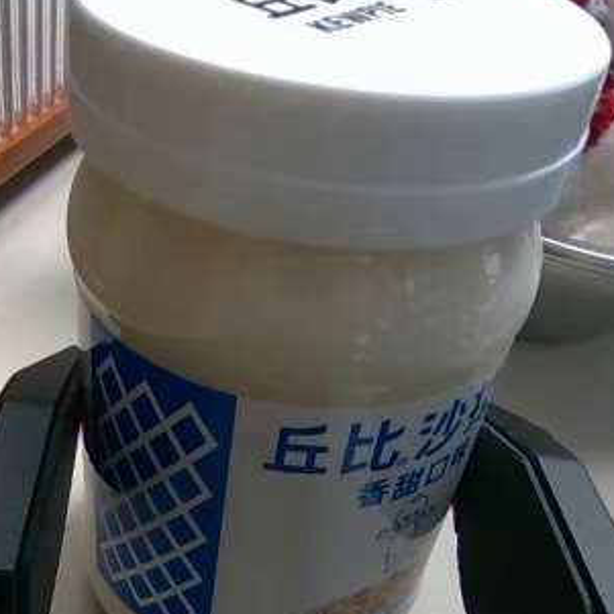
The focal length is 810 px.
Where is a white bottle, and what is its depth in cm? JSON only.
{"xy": [329, 129], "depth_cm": 6.3}
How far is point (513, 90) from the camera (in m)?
0.07
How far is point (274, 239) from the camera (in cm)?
7.2
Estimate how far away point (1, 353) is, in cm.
18.5
